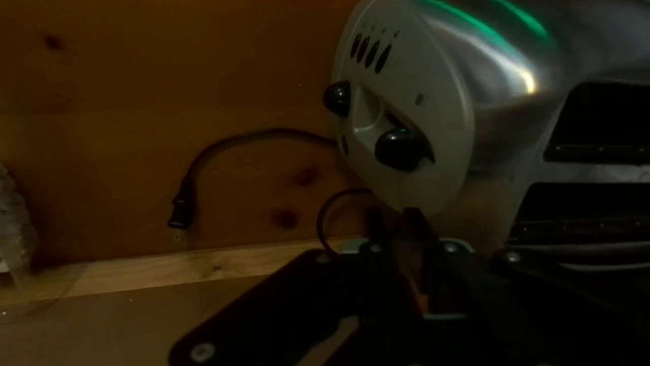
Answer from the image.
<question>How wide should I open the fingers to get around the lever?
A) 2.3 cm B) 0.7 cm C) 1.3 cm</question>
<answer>A)</answer>
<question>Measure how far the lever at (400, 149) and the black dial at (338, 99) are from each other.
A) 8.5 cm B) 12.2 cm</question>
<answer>A)</answer>
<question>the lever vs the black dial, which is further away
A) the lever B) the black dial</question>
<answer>B)</answer>
